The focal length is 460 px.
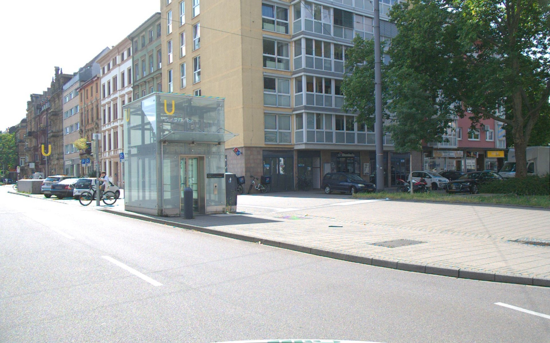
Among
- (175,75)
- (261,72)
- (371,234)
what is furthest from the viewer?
(175,75)

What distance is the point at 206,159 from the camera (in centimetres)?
1759

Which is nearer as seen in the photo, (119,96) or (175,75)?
(175,75)

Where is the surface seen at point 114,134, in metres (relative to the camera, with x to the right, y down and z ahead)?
(-21.41, -4.24, 59.92)

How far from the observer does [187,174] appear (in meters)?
17.5

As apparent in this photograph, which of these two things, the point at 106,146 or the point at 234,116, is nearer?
the point at 234,116

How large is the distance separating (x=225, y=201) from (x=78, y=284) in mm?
11184

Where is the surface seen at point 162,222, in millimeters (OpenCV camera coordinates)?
(-3788, 1668, 15005)

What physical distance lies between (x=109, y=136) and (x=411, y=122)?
49093 mm

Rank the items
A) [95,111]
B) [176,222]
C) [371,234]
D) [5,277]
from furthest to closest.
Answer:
[95,111] > [176,222] > [371,234] > [5,277]

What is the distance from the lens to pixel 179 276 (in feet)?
24.7

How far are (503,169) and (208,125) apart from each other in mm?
25749

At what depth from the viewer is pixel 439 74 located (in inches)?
1175

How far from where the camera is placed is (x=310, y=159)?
37.2 meters

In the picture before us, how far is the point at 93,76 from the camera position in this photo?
7712 cm

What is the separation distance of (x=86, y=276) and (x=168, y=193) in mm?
9228

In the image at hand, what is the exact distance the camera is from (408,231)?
12.6 meters

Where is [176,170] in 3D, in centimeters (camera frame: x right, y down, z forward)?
(-377, 6, 1686)

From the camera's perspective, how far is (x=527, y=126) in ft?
96.9

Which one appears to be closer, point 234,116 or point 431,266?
point 431,266

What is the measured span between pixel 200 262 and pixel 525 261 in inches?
225

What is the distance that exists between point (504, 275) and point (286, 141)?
2947 centimetres

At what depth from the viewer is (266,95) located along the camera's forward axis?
34.9 m
